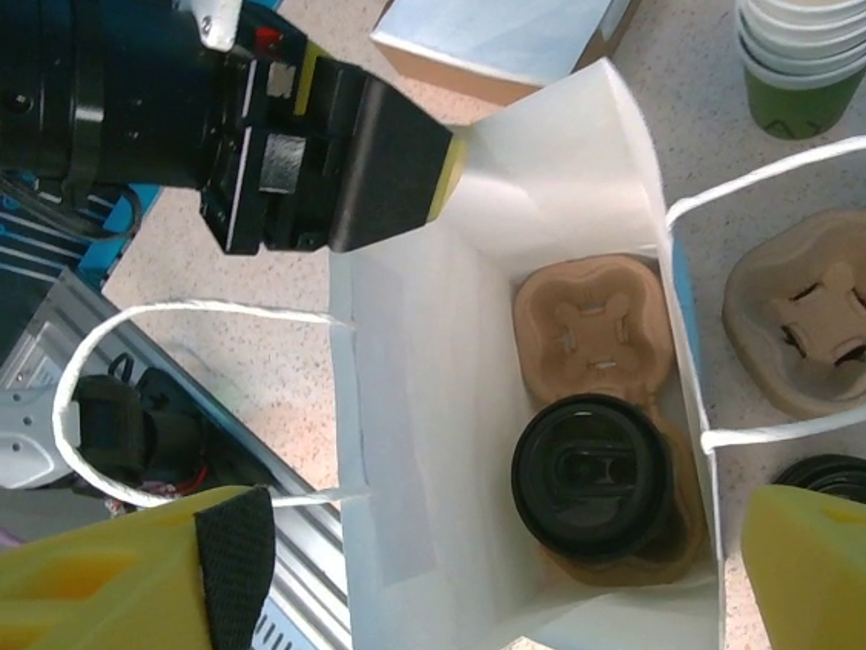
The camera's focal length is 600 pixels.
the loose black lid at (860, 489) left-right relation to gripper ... right
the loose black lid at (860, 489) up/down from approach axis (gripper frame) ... down by 17.6 centimeters
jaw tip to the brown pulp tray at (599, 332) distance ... 37.2 centimeters
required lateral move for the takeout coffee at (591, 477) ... right
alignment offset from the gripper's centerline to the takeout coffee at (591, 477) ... right by 5.0 centimeters and down by 15.6 centimeters
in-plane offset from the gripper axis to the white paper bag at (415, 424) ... left by 3.8 centimeters and down by 10.3 centimeters
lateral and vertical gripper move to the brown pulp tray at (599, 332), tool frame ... right by 7.7 centimeters and down by 15.7 centimeters
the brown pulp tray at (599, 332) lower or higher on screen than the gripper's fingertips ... higher
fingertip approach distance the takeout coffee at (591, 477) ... 17.4 centimeters
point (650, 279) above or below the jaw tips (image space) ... above
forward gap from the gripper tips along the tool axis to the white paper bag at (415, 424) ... 15.1 centimeters
